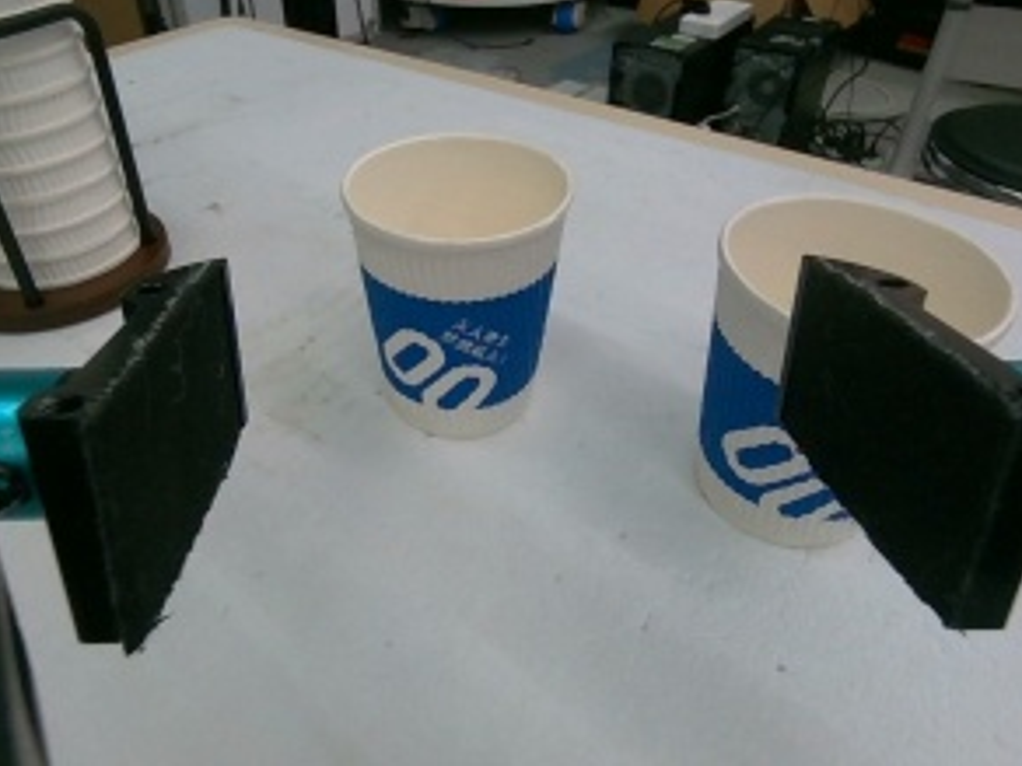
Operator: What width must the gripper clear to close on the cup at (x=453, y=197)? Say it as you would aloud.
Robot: Six centimetres
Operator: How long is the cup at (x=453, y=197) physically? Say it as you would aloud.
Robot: Eleven centimetres
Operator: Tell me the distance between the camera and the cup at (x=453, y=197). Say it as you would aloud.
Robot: Twenty-nine centimetres
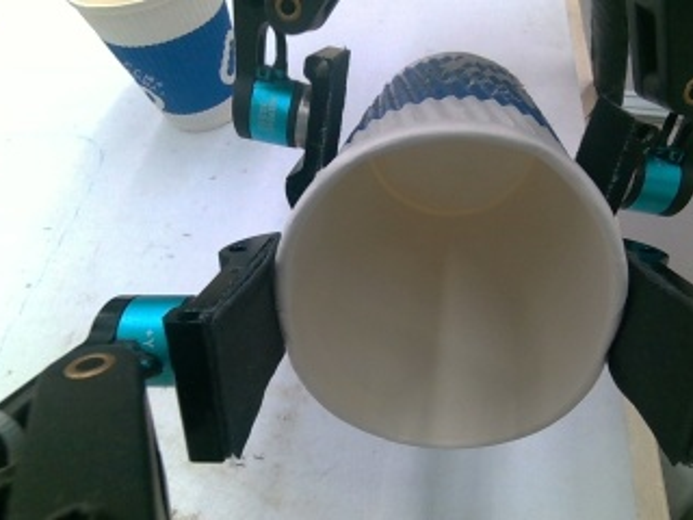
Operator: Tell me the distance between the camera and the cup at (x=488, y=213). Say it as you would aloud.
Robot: Fifteen centimetres
